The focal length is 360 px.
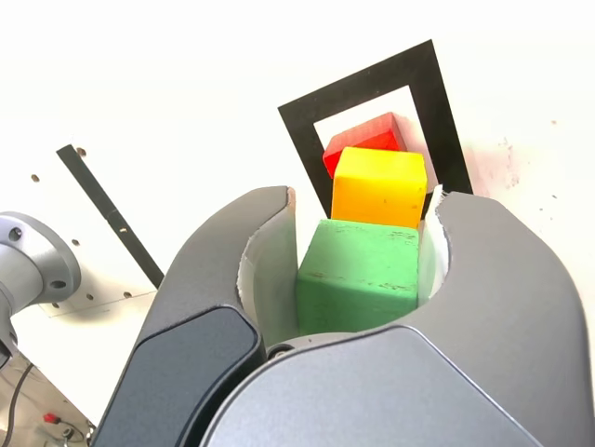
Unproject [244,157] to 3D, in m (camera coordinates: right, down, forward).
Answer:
(-0.035, -0.047, 0.258)

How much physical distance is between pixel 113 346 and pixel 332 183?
334mm

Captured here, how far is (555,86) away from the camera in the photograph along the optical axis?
0.634ft

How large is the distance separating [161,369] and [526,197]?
23.7 cm

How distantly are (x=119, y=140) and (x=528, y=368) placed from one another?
0.292 meters

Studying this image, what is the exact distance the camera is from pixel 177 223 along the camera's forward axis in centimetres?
30.2

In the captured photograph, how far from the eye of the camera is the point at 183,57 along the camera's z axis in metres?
0.233

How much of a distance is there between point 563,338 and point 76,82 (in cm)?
31.0

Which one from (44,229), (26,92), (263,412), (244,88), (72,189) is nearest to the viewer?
(263,412)

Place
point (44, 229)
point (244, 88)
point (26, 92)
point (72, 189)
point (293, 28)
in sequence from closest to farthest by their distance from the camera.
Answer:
point (293, 28) → point (244, 88) → point (26, 92) → point (72, 189) → point (44, 229)

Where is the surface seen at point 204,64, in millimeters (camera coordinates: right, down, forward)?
(-58, -102, 233)

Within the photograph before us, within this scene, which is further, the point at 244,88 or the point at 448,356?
the point at 244,88

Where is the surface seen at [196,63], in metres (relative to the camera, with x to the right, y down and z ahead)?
(-0.063, -0.103, 0.234)

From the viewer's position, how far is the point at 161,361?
0.215 feet

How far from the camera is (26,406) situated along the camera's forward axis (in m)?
2.186

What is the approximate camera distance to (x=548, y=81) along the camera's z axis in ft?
0.633

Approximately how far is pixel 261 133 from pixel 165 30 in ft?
0.287

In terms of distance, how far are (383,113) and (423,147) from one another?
0.033 meters

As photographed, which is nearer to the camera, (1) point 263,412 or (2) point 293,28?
(1) point 263,412

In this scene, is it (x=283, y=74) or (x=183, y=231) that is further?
(x=183, y=231)

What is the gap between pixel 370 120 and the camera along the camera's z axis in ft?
0.731

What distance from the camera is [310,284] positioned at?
112 millimetres

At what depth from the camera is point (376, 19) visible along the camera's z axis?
0.198 meters
